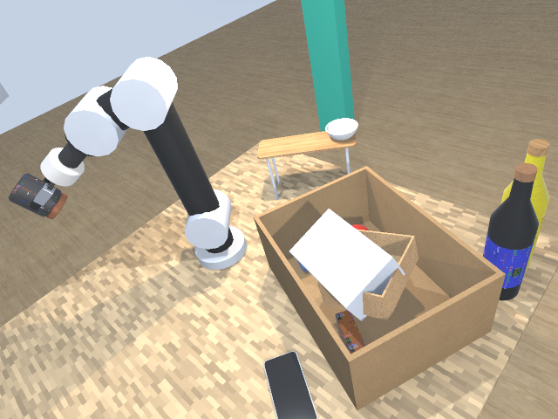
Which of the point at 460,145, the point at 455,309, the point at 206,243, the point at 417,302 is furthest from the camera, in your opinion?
the point at 460,145

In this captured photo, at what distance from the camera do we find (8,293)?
219.2 cm

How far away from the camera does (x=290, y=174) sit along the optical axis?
1283 millimetres

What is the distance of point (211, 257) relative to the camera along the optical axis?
1.01 m

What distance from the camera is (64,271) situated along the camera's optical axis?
7.358ft

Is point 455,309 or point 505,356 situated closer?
point 455,309

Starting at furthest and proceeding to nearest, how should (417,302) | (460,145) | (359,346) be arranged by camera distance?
(460,145) > (417,302) > (359,346)

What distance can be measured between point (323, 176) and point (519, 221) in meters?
0.63

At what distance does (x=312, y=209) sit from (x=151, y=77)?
44.9 centimetres

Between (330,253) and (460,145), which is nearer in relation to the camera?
(330,253)

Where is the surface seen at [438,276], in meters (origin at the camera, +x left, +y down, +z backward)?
(-0.337, 0.140, -0.834)

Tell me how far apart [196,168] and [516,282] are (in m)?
0.69

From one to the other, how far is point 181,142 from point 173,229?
0.43 meters

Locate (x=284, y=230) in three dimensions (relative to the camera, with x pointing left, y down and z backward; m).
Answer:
(-0.013, 0.049, -0.939)

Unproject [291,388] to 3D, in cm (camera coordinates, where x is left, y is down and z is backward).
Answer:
(-2.4, 33.6, -74.3)

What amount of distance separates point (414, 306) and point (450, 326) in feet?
0.52

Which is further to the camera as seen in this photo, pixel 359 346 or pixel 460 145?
pixel 460 145

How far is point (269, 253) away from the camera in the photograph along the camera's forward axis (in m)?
0.89

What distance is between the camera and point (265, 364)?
79.1 cm

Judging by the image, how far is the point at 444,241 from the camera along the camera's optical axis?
760 millimetres

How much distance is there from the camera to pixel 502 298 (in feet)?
2.62

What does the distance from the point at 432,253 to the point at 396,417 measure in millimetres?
322

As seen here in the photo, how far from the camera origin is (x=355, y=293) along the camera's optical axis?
65.5 cm
